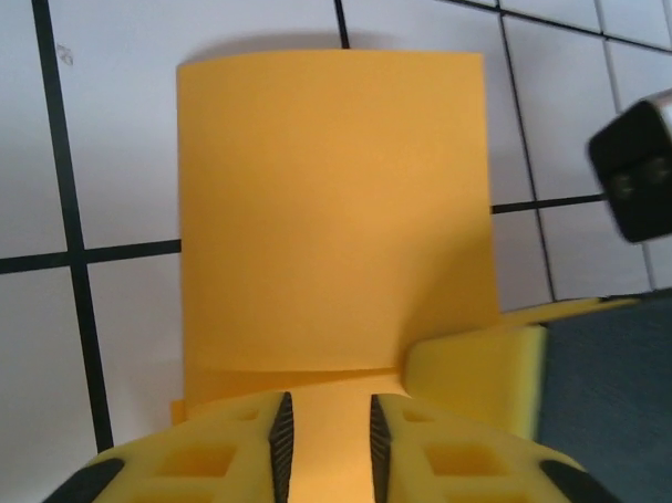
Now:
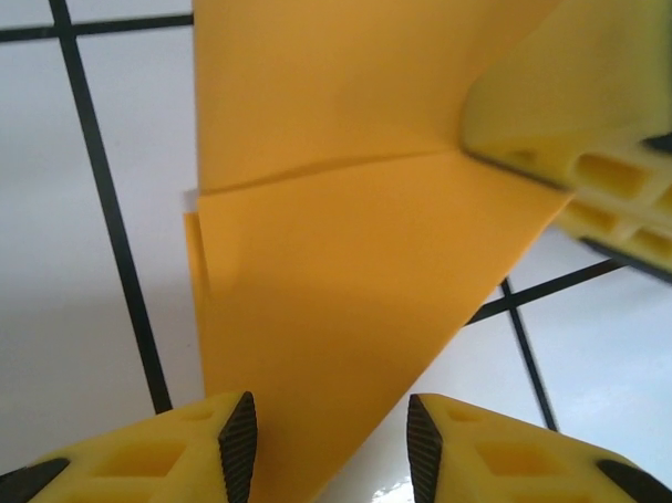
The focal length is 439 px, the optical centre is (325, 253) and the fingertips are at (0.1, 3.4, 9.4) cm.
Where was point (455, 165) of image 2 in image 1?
[397, 382]
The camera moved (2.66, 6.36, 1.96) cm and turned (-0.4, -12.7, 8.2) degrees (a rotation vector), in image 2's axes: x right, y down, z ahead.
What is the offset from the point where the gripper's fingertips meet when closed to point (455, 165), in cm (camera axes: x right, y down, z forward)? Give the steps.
Match in image 1: (397, 382)
Lens distortion: small
Corrected for the turn = (397, 382) rotated by (0.4, 12.7, -8.2) degrees = (521, 368)
Parallax in y = 368 - 165 = 203 px
Pixels from centre = 368 - 253 = 115 px
Depth = (focal length * move down - pixels from centre * move ahead) / parallax = (439 * 6.36 - 115 * 1.96) / 203 = (2792.04 - 225.4) / 203 = 2566.64 / 203 = 12.6 cm
Right of the camera = (x - centre x) * depth / focal length = (455 - 325) * 12.6 / 439 = 3.7 cm
Down from the camera = (y - centre y) * depth / focal length = (165 - 253) * 12.6 / 439 = -2.5 cm
From the fingertips = (right, down, depth) - fingertips = (3.7, -2.5, 12.6) - (0.1, 3.4, 9.4) = (3.6, -5.9, 3.2) cm
Would the fingertips close on that exact spot? no
